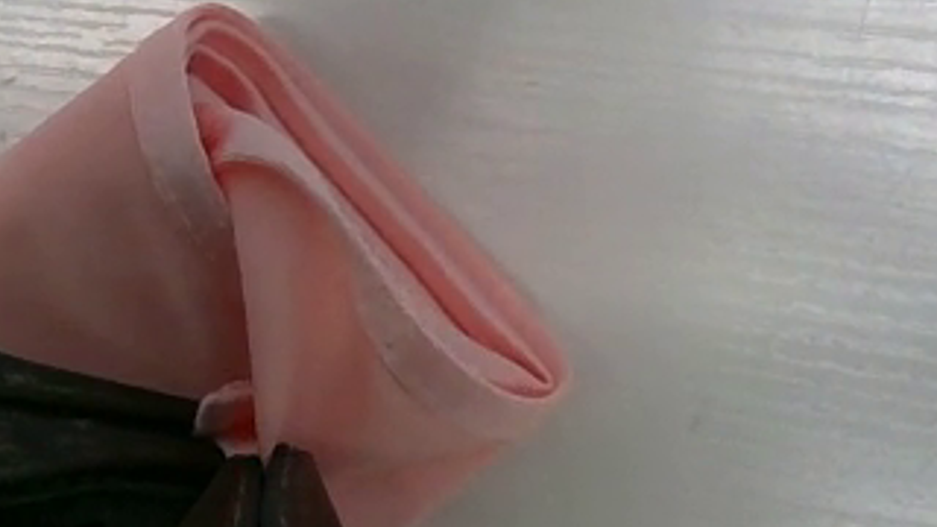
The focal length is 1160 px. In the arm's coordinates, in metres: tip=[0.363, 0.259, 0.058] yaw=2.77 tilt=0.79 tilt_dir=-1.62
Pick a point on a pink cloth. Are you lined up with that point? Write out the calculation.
Pink cloth: pixel (203, 235)
Going straight down, the gripper lands at: (328, 440)
Error right in the picture ≈ -0.011 m
Error up in the picture ≈ 0.031 m
Picture right, in the arm's axes = (cos(yaw), sin(yaw)) = (cos(2.77), sin(2.77)) = (-0.932, 0.363)
Picture up, in the arm's axes = (-sin(yaw), cos(yaw)) = (-0.363, -0.932)
Move = error right · picture right + error up · picture up = -0.011 · (-0.932, 0.363) + 0.031 · (-0.363, -0.932) = (-0.001, -0.033) m
Target = tip + move = (0.363, 0.259) + (-0.001, -0.033) = (0.362, 0.226) m
Distance to move = √((-0.001)² + (-0.033)²) = 0.033 m
Lined up (within 0.02 m)? 0.033 ≥ 0.02, so no
